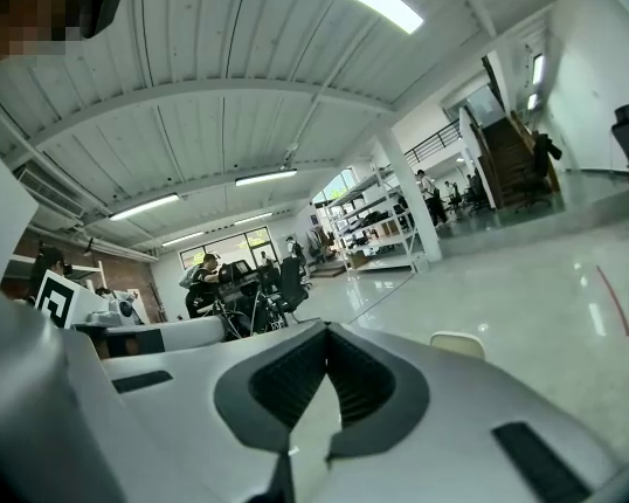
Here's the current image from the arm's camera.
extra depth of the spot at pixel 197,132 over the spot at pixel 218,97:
0.36 m
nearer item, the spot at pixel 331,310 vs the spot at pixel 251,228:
the spot at pixel 331,310
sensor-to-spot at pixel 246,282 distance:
1.65 m
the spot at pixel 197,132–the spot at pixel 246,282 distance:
1.98 m
